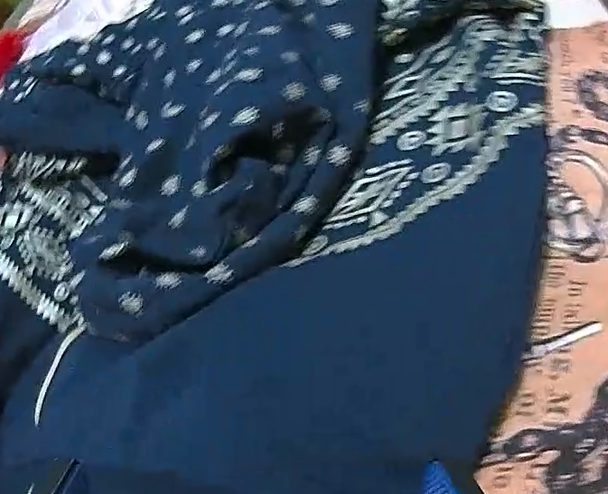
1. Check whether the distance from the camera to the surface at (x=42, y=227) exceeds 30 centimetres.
Yep.
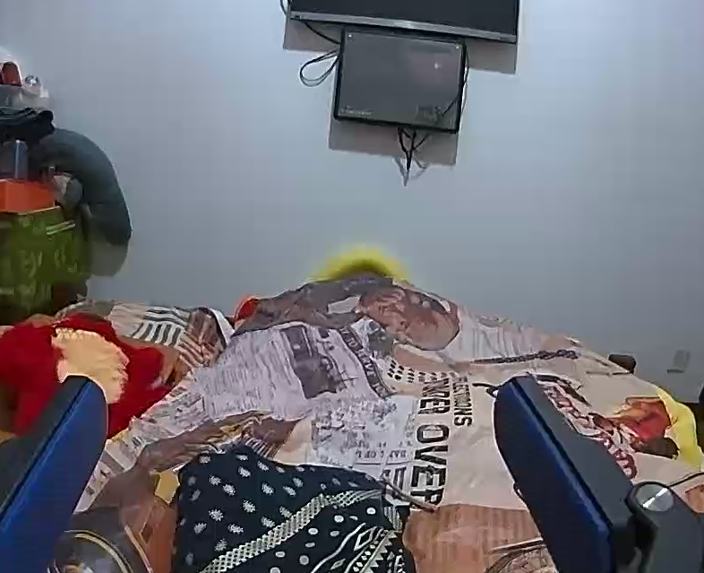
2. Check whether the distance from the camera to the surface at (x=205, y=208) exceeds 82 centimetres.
Yep.
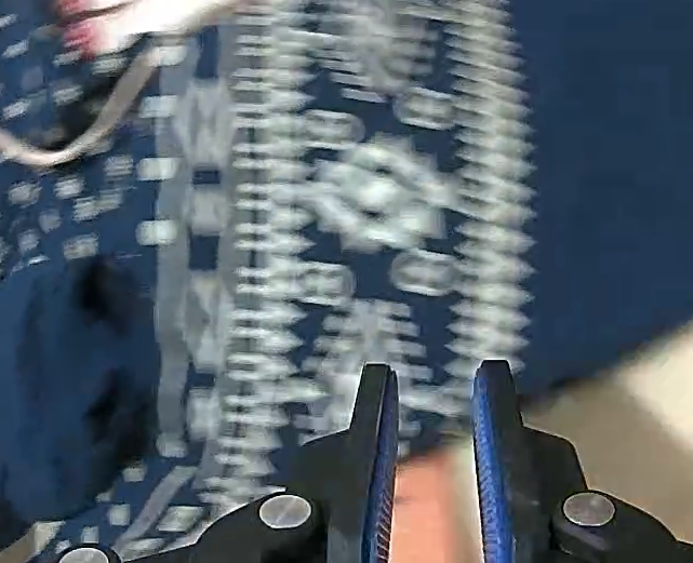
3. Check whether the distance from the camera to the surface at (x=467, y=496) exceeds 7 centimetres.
Yep.
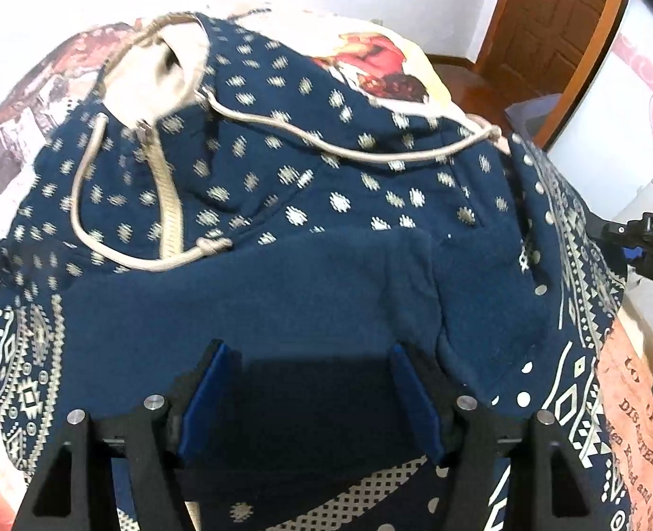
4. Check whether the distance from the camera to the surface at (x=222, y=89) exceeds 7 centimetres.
Yep.
